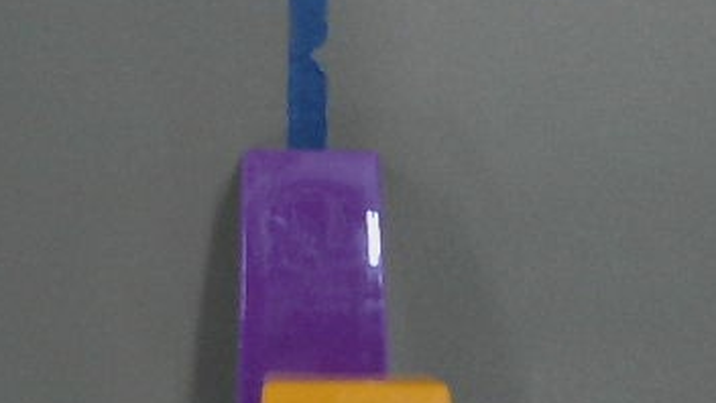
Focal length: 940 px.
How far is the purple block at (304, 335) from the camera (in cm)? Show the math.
Physical size ≈ 3.1 cm
Edges: (239, 335), (387, 337)
Apparent size = √((387 - 239)² + (337 - 335)²) = 148 px
Depth = focal length · physical size / apparent size = 940 · 3.1 / 148 = 19.7 cm
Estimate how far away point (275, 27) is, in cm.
23.2
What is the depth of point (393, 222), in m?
0.229
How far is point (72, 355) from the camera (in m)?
0.225
